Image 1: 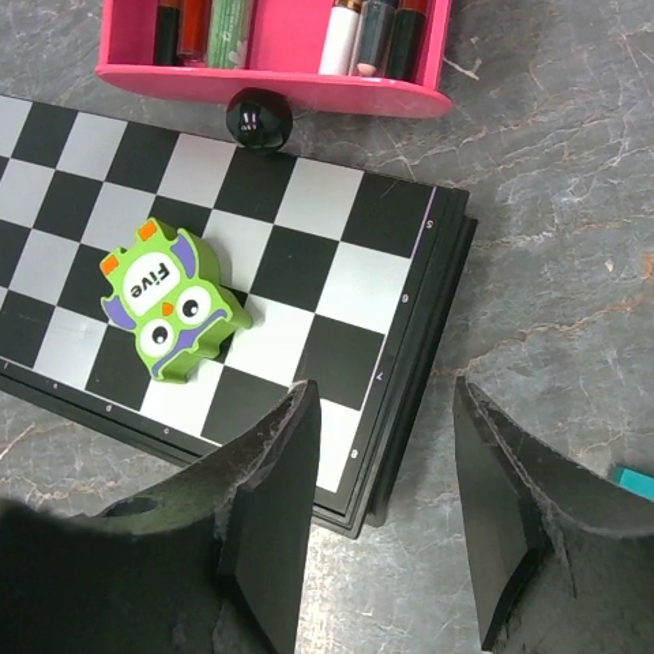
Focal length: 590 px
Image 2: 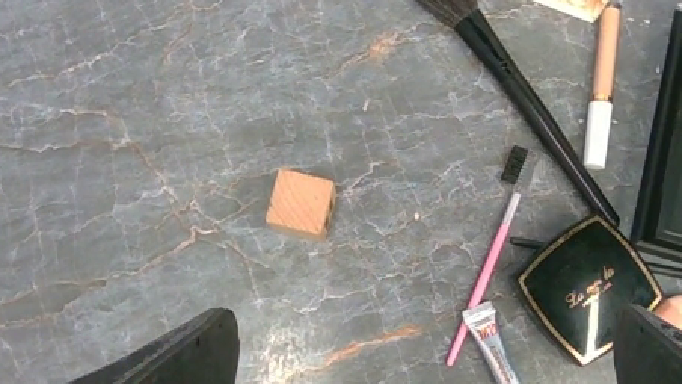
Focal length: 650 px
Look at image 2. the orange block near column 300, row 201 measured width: 3.4 cm
